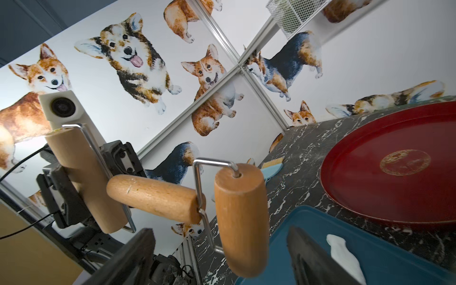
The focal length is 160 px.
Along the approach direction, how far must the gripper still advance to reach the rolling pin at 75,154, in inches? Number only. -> 2.4
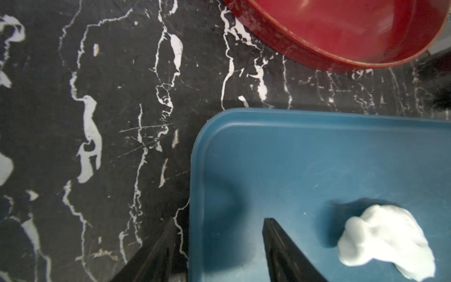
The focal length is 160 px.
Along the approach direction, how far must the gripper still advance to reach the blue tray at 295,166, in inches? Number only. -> 1.6
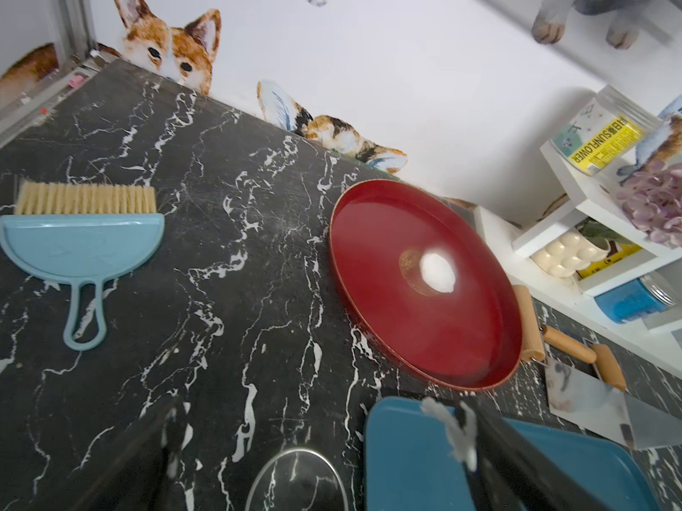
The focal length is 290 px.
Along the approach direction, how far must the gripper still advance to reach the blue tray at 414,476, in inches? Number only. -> 3.0
